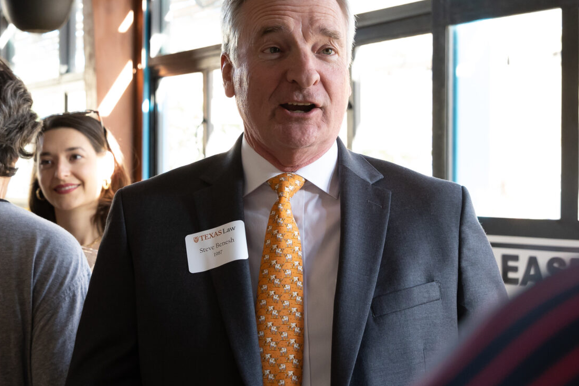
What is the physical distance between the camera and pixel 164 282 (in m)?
1.85

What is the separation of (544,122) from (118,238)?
114 inches

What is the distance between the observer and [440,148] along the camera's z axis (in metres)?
4.51

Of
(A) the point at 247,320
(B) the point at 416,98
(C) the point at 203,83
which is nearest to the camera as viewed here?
(A) the point at 247,320

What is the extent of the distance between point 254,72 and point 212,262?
1.53 feet

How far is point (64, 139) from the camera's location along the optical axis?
144 inches

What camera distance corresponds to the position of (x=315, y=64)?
2005mm

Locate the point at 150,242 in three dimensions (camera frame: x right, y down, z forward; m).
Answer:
(-0.30, 0.11, 1.90)

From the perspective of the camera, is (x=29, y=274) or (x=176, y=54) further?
(x=176, y=54)

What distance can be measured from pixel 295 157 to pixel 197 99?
5045 mm

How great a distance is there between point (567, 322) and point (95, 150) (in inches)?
134

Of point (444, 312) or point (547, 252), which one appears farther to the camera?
point (547, 252)

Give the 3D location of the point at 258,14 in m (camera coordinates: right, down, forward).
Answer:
(-0.07, -0.42, 2.05)

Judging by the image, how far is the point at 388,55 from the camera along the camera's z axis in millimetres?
5196

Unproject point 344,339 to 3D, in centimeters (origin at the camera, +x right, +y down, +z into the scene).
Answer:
(10, 28, 172)

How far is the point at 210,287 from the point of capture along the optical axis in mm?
1832

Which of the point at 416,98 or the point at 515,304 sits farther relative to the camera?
the point at 416,98

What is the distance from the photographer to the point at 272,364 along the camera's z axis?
1755 millimetres

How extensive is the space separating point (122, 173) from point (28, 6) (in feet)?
10.4

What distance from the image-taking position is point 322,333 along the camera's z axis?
180 cm

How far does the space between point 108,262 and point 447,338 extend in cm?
73

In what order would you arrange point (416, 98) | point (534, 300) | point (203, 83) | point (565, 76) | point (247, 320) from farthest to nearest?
point (203, 83) > point (416, 98) > point (565, 76) > point (247, 320) > point (534, 300)

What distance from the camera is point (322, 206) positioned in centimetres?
196
